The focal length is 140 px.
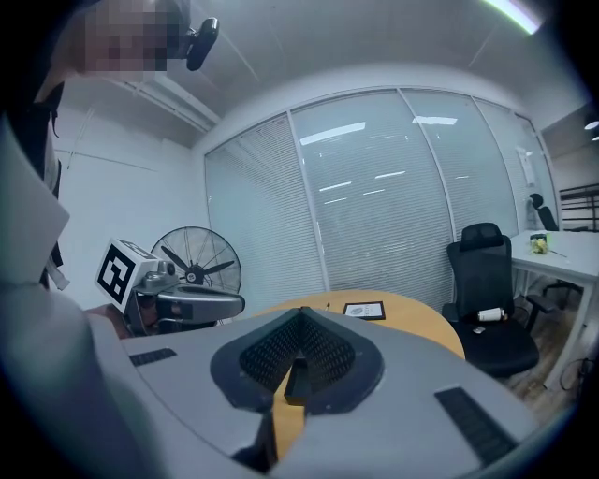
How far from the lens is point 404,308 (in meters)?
0.538

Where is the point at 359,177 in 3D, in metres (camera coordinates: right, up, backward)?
(0.440, 0.460, -0.969)

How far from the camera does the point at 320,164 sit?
3.409 ft

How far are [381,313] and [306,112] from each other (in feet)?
5.259

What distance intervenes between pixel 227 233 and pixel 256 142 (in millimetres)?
920

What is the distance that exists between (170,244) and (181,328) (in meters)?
1.118

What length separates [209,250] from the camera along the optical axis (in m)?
1.006

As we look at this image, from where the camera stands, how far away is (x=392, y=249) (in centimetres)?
93.3

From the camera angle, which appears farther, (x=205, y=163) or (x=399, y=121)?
(x=205, y=163)

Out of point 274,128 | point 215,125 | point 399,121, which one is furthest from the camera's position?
point 215,125

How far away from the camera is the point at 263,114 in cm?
113.4

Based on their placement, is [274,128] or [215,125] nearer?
[274,128]

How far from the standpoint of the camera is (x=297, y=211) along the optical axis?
43.19 inches

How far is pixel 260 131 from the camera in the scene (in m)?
1.158

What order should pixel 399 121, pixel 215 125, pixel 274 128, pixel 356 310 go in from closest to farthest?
pixel 356 310 → pixel 399 121 → pixel 274 128 → pixel 215 125

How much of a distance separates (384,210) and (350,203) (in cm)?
25.5

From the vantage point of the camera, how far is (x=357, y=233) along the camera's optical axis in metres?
0.998

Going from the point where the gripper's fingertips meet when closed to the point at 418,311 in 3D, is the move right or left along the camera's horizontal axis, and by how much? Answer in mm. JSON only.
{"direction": "right", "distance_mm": 527}

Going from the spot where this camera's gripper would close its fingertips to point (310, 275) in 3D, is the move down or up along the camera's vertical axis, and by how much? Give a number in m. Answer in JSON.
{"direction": "down", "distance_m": 0.238}

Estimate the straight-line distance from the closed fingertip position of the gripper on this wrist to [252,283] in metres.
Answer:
1.253

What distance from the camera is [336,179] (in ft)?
3.329

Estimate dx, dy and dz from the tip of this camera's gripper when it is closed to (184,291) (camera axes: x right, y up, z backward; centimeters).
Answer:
(-14.2, -1.5, -3.9)

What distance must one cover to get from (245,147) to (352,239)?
1.308 metres

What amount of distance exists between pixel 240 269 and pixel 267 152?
3.490ft

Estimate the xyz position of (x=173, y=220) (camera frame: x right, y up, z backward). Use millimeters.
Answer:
(-1266, 181, -1119)

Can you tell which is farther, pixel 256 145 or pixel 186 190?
pixel 186 190

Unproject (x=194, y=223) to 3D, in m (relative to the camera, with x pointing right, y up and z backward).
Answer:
(-1.167, 0.168, -1.327)
